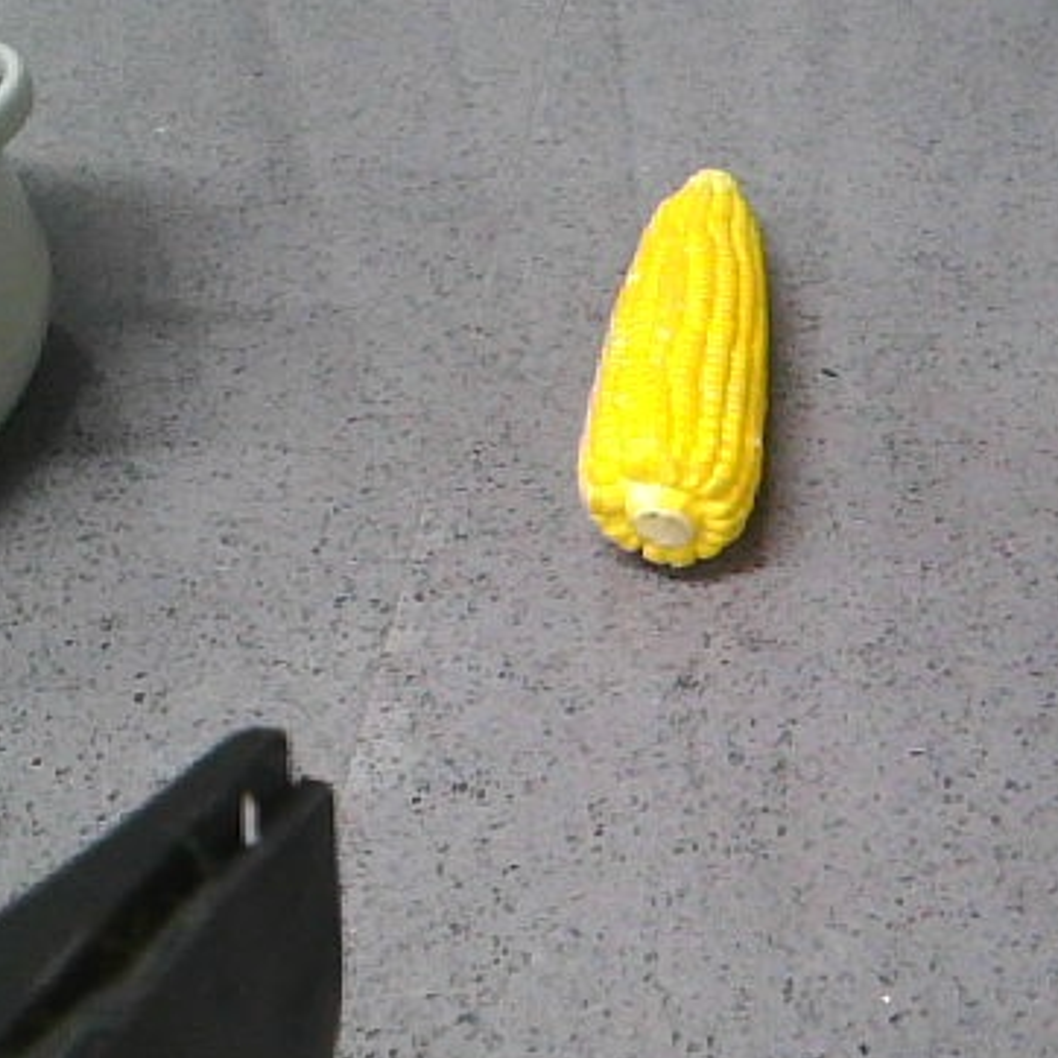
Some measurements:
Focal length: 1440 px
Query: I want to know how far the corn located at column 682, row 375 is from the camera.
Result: 16.0 inches
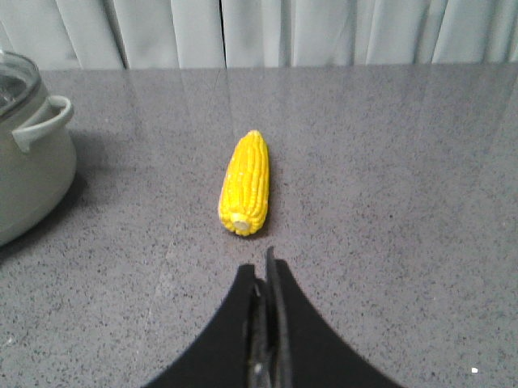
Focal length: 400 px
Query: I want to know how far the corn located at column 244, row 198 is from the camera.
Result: 16.0 inches
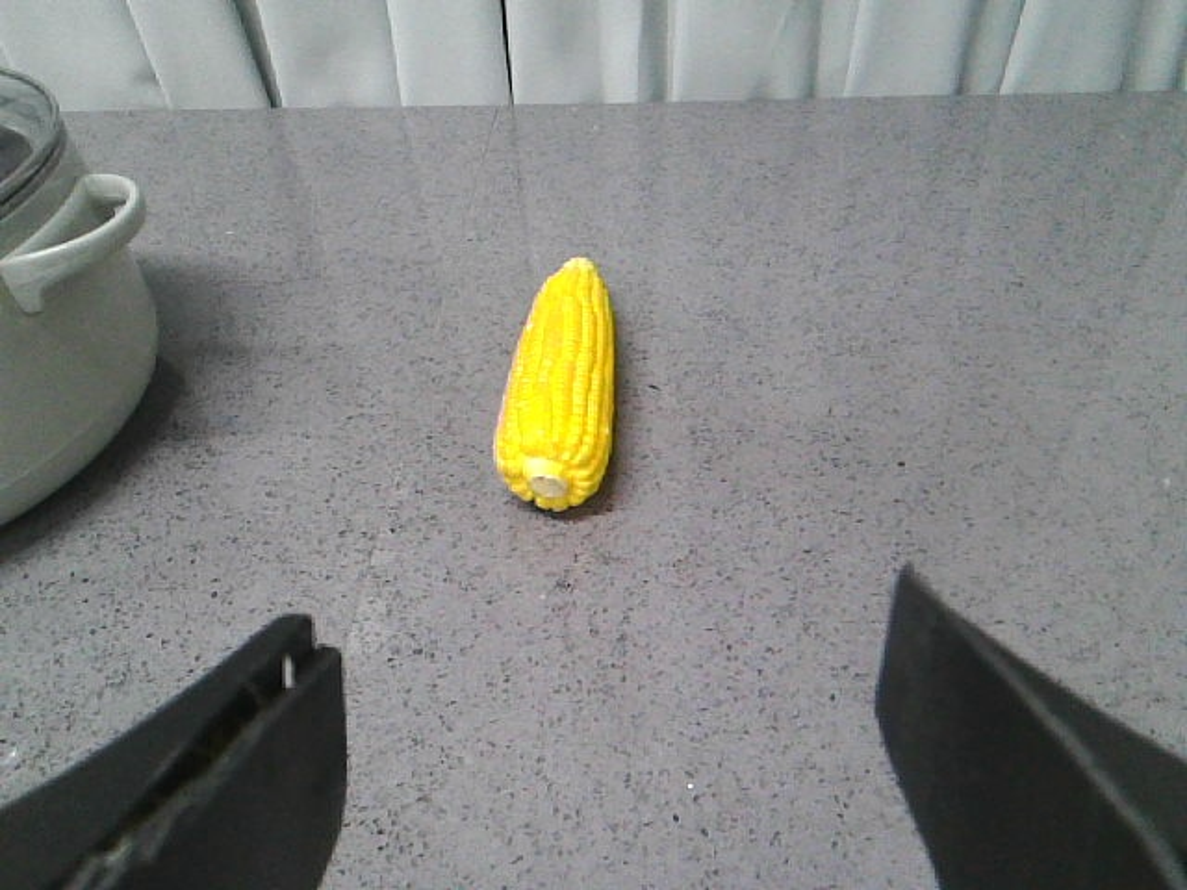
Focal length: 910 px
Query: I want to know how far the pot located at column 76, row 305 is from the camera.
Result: 15.5 inches
